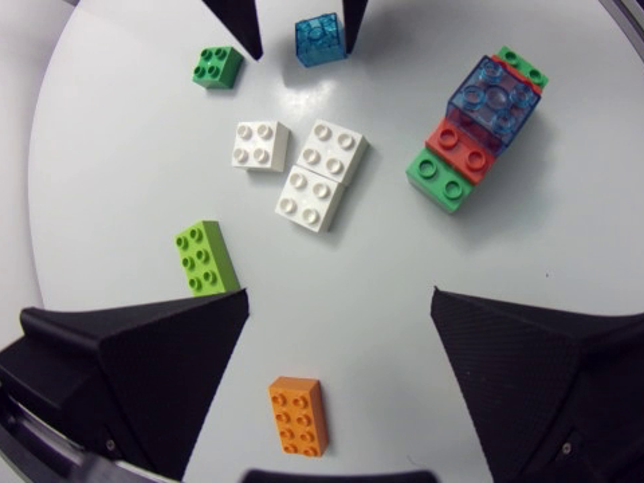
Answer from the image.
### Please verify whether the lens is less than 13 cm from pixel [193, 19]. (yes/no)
No.

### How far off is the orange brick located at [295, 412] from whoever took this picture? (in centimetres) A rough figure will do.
Approx. 19 cm.

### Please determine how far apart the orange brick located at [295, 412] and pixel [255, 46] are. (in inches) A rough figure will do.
Approx. 10 in.

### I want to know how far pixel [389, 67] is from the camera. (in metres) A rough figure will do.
Approx. 0.17 m.

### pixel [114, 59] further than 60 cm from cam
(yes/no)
No.

